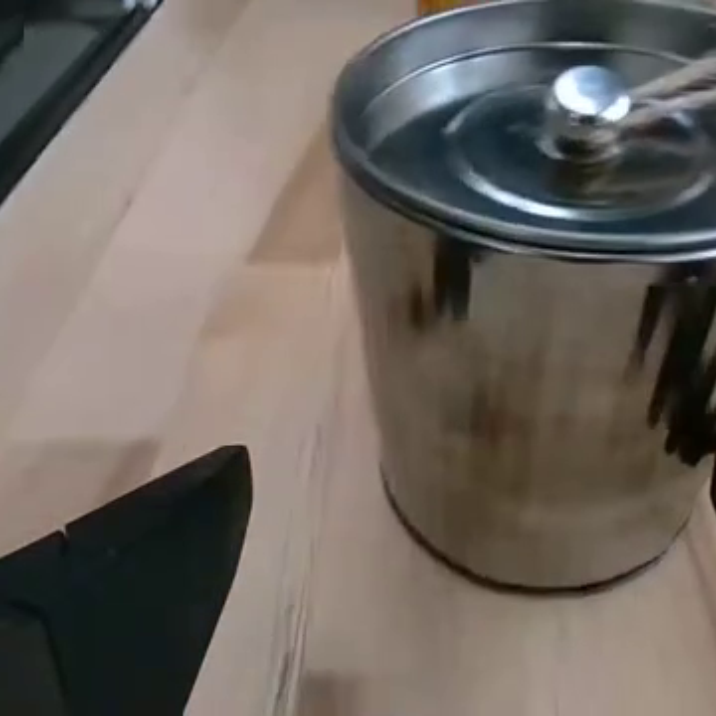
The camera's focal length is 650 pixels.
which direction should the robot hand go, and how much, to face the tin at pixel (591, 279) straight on 0.01 m to the right, 0.04 m up
